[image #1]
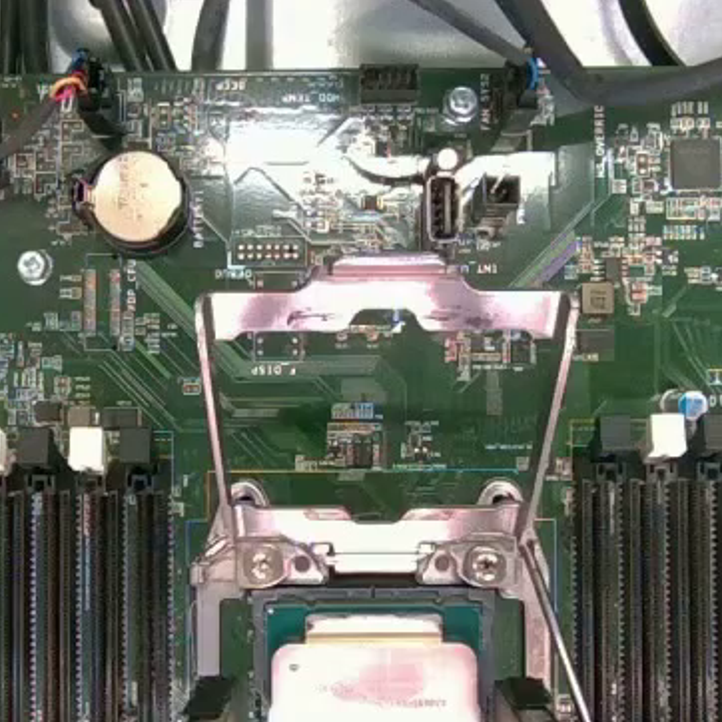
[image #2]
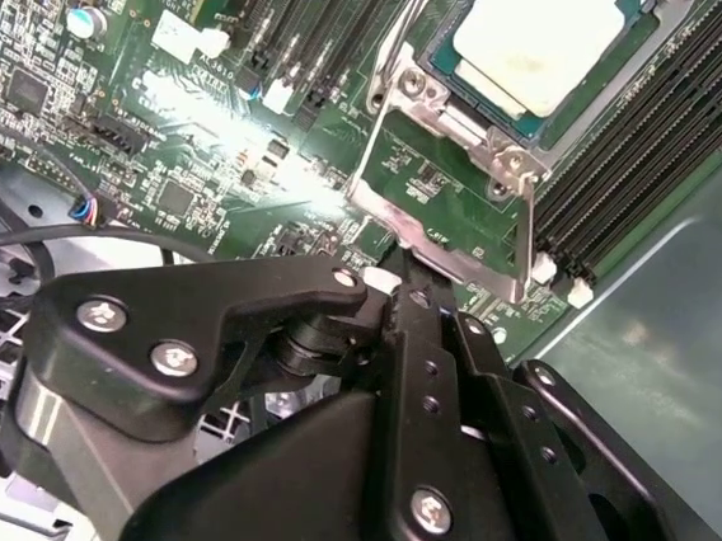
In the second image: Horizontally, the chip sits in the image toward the left.
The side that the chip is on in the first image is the right.
